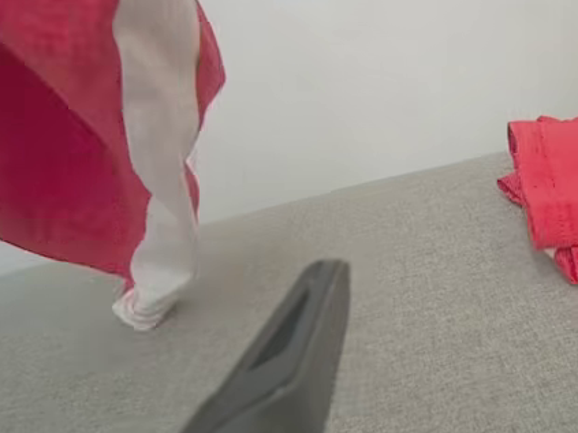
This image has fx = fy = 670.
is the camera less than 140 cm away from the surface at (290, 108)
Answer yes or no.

yes

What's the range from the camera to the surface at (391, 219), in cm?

39 cm

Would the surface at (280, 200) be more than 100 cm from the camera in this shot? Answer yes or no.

no

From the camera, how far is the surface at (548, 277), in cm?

28 cm

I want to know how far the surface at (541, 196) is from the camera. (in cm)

29 cm

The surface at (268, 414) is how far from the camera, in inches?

3 in

